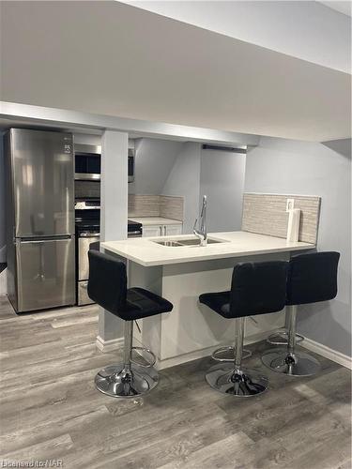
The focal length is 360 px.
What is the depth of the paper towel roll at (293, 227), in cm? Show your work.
Endpoints: (294, 208), (292, 243)
Real span ~ 32.7 cm
Apparent span = sqrt((294 - 292)**2 + (243 - 208)**2) = 35 px
Distance = focal length * real span / apparent span = 360 * 32.7 / 35 = 336.3 cm
